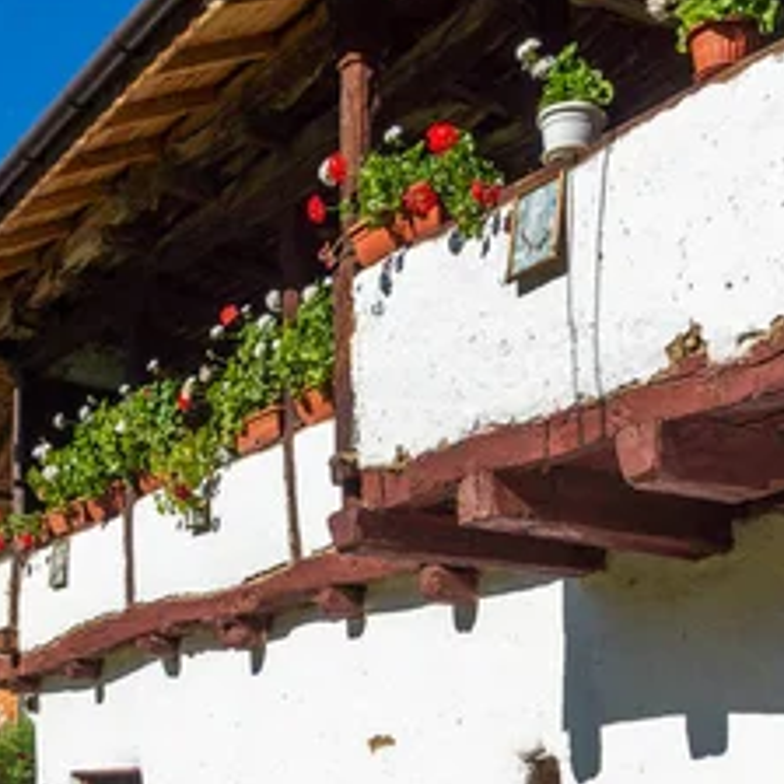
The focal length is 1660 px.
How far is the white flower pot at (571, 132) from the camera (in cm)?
527.7
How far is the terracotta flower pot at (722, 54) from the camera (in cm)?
464.5
